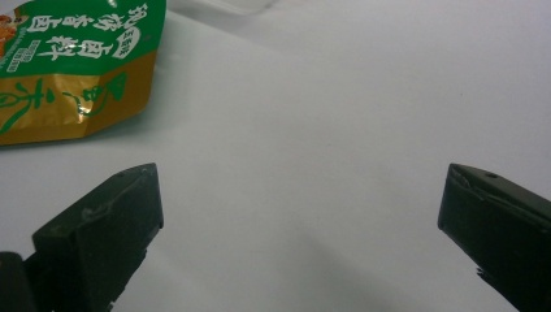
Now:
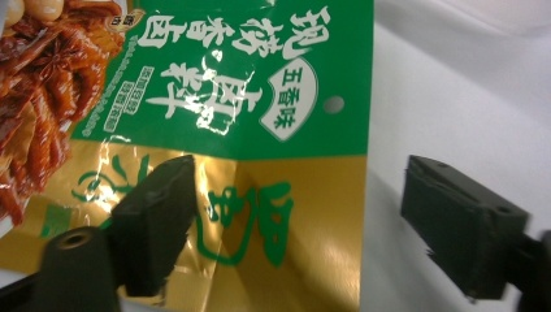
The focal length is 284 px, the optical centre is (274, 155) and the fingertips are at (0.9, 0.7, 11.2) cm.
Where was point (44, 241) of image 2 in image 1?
out of view
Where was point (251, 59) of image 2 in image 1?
[106, 32]
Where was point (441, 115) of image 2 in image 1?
[213, 47]
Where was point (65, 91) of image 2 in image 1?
out of view
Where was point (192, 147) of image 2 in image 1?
[71, 71]
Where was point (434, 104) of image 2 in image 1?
[210, 43]
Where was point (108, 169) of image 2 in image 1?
[13, 90]
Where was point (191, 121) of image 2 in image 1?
[69, 60]
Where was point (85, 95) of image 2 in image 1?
out of view
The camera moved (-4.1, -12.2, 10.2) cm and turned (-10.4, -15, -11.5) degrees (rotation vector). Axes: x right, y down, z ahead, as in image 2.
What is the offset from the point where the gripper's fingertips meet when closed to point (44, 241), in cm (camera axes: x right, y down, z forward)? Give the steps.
In image 1: out of view, so can't triangulate
Depth by eye ≈ 11.9 cm
Right of the camera ≈ -9.8 cm
Down from the camera ≈ 3.6 cm
From the fingertips = (right, down, depth) - fingertips = (-9.8, 3.6, 11.9) - (0.9, 0.7, 11.2) = (-10.7, 2.9, 0.7) cm
Between the fingers? no
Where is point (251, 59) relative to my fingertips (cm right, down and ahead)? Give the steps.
In image 1: (106, 32)
Lens distortion: small
Without the rotation = (106, 32) rotated by (10.4, 15, 11.5) degrees = (214, -43)
Parallax in y = -43 - 59 = -102 px
Pixels from centre = -43 - 155 = -198 px
Depth = (focal length * move down - pixels from centre * move ahead) / parallax = (284 * (-12.2) - (-198) * 10.2) / (-102) = (-3464.8 - (-2019.6)) / (-102) = -1445.2 / (-102) = 14.2 cm
Right of the camera = (x - centre x) * depth / focal length = (251 - 274) * 14.2 / 284 = -1.1 cm
Down from the camera = (y - centre y) * depth / focal length = (59 - 155) * 14.2 / 284 = -4.8 cm
From the fingertips = (right, down, depth) - fingertips = (-1.1, -4.8, 14.2) - (0.9, 0.7, 11.2) = (-2.0, -5.5, 3.0) cm
Between the fingers? no
